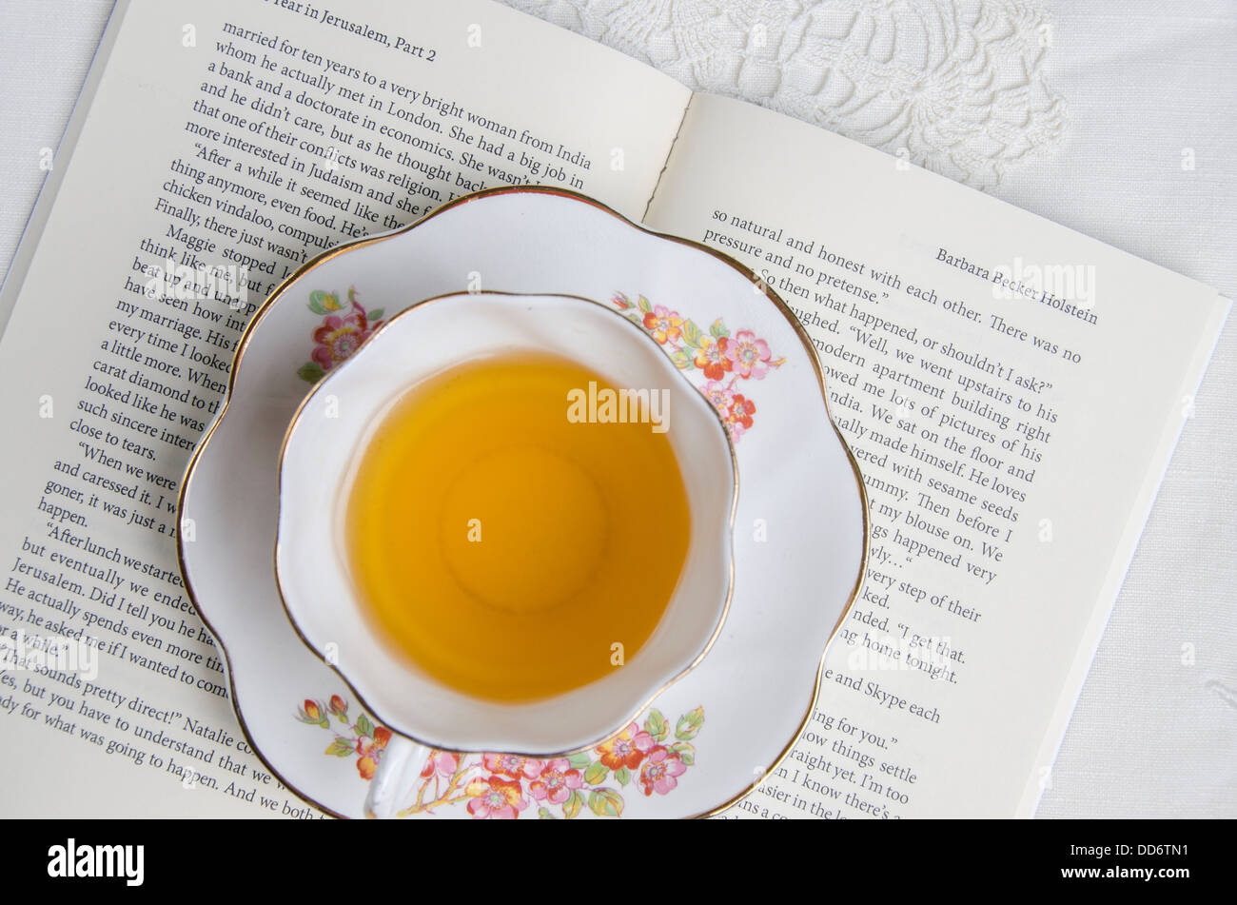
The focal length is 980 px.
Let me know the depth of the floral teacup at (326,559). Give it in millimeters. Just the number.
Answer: 197
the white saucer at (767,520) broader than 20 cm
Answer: No.
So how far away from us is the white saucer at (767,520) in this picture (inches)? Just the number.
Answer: 8.3
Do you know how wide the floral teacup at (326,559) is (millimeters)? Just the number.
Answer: 87
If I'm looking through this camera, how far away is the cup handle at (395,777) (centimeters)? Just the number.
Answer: 18.1
